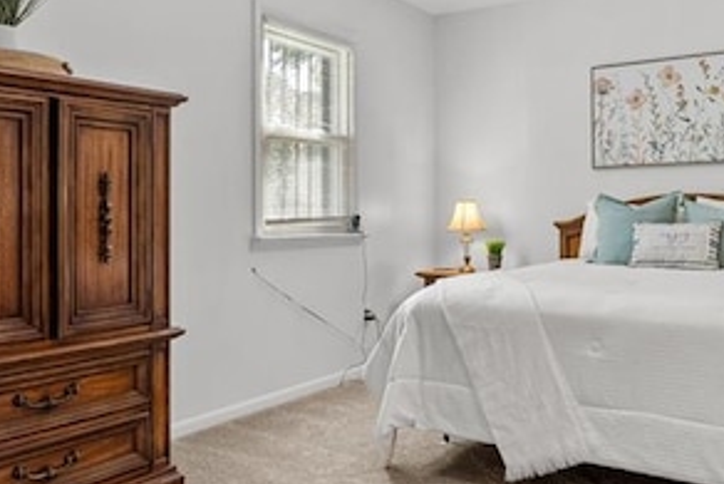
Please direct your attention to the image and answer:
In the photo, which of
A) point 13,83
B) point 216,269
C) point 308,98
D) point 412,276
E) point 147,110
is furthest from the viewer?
point 412,276

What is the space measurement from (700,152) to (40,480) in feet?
12.8

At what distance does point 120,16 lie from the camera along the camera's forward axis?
3.15 m

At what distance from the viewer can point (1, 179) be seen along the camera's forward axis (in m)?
2.21

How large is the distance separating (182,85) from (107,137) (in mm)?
1021

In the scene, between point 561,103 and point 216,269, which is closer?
point 216,269

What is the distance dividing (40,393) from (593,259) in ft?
9.93

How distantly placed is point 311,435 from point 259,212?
1116mm

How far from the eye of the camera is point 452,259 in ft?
18.2

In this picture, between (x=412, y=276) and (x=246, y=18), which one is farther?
(x=412, y=276)

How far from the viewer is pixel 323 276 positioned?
4369mm

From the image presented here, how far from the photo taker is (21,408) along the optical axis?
228 centimetres

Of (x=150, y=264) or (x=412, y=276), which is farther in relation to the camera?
(x=412, y=276)

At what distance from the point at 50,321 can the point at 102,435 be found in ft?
1.40

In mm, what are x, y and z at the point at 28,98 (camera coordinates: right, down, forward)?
(-974, -422, 2253)

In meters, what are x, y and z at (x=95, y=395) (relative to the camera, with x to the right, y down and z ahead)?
(-0.85, 0.49, 2.50)

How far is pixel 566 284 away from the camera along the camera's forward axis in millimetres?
3130

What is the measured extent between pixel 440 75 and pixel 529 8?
776 millimetres

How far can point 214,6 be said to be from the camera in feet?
11.8

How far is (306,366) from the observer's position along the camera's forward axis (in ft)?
13.9

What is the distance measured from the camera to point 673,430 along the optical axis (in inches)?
96.8

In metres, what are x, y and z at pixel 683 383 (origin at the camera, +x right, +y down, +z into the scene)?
(1.01, 0.44, 2.45)

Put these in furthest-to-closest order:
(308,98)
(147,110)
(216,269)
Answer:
(308,98) > (216,269) > (147,110)
